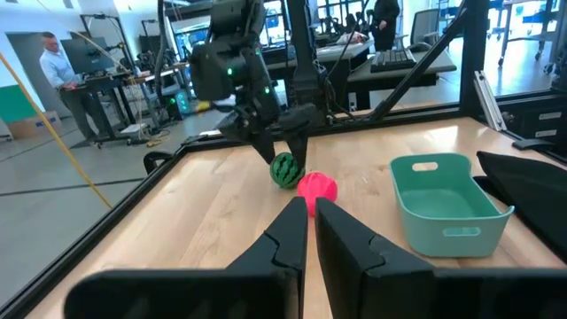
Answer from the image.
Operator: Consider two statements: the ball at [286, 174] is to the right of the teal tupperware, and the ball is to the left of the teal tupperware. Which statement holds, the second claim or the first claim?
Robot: The second claim.
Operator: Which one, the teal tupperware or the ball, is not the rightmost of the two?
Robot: The ball.
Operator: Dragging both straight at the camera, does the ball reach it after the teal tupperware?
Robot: Yes.
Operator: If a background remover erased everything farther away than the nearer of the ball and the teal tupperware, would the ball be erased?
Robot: Yes.
